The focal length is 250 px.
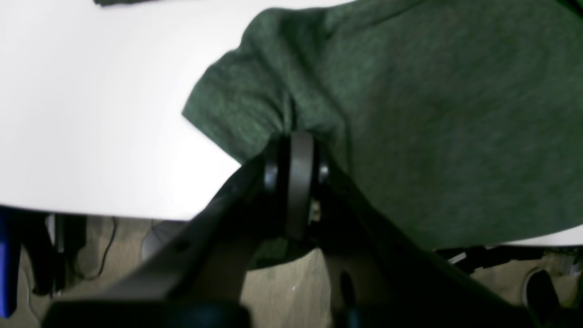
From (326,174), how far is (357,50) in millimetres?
64

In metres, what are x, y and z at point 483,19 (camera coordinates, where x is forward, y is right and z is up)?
(0.109, 0.084, 0.066)

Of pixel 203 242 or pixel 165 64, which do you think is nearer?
pixel 203 242

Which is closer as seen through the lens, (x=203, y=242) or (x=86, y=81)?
(x=203, y=242)

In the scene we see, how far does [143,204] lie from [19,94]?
86mm

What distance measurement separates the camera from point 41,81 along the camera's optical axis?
0.402 feet

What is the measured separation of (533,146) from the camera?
0.116m

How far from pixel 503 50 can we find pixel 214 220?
0.467ft

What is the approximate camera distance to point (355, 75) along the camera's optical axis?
0.115 m

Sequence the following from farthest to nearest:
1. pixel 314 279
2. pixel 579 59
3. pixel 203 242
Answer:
1. pixel 314 279
2. pixel 579 59
3. pixel 203 242

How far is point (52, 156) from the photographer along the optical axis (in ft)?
0.410

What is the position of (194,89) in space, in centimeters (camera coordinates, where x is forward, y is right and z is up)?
(11.8, -4.9, 3.7)

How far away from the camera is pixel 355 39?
0.381ft

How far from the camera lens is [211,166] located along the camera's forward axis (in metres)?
0.120

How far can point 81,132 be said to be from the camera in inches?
4.85

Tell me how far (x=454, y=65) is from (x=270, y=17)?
3.47 inches

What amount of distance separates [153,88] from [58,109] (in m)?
0.051

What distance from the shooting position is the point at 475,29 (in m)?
0.111

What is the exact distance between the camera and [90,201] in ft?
0.411

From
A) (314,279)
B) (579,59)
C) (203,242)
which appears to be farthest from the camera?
(314,279)

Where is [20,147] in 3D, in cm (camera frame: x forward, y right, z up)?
(12.5, -14.3, 1.0)

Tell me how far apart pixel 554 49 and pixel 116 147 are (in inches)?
8.31

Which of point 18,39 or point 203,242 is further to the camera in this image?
point 18,39
